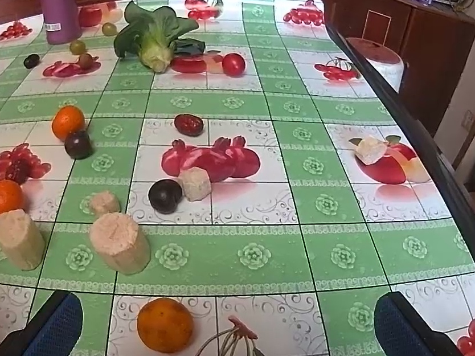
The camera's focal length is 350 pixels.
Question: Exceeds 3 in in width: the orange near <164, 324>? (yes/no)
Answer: No

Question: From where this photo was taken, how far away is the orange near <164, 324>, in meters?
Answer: 0.178 m

